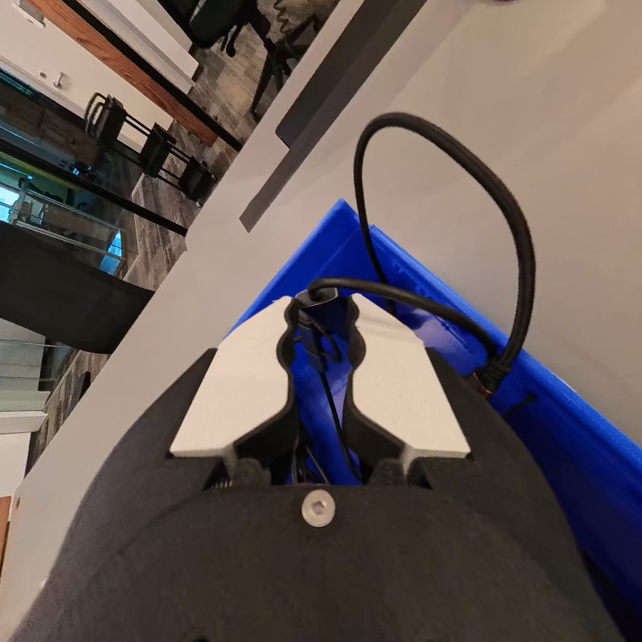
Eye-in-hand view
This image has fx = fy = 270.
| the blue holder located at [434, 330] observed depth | 21.5 cm |
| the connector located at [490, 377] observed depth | 10.3 cm |
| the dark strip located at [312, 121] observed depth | 37.9 cm |
